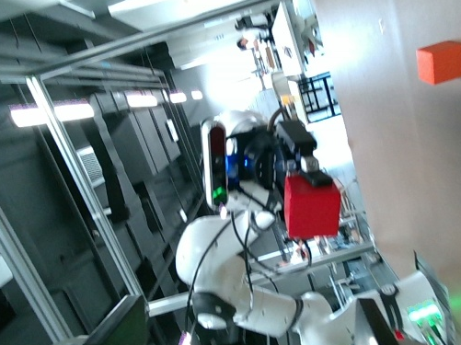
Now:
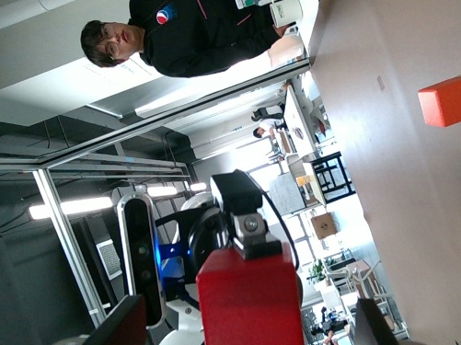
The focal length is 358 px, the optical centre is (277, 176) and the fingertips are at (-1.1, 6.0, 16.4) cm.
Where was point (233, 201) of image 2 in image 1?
[300, 146]
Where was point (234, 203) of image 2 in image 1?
[301, 148]
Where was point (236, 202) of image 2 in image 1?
[302, 147]
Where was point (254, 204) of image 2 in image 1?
[311, 149]
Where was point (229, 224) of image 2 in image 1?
[295, 159]
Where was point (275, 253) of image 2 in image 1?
[329, 185]
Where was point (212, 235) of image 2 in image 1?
[268, 156]
